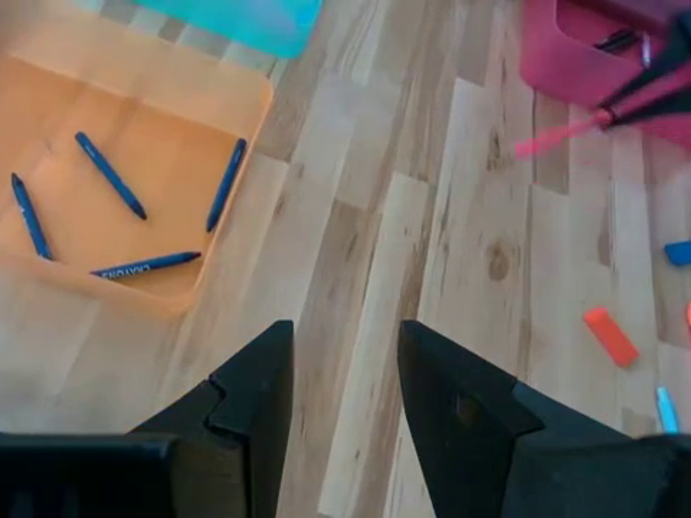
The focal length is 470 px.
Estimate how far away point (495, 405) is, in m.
0.068
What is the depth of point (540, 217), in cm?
43.5
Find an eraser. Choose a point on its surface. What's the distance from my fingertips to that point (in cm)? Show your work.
Where the fingertips would meet: pixel (354, 345), depth ≈ 11.0 cm
Eraser: pixel (611, 335), depth ≈ 39.5 cm
Forward = object depth − fingertip depth = 39.5 − 11.0 = 28.5 cm
Right of the fingertips ≈ 24.6 cm
Down from the fingertips ≈ 4.3 cm
Distance = √(forward² + right² + down²) = √(28.5² + 24.6² + 4.3²) = 37.9 cm
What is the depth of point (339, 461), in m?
0.313
